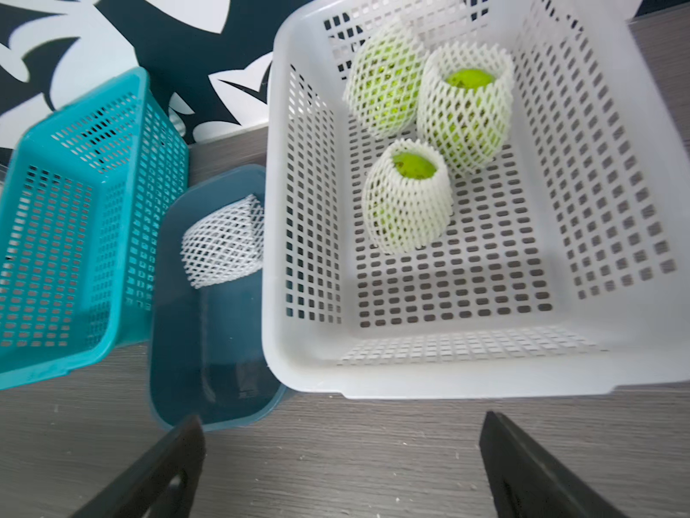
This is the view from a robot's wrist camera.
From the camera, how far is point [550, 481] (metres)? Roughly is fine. 0.06 m
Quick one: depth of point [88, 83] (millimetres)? 405 mm
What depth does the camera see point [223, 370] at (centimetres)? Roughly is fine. 34 cm
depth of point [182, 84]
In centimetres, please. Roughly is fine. 40 cm
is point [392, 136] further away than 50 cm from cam no
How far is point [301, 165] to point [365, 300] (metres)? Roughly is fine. 0.14 m
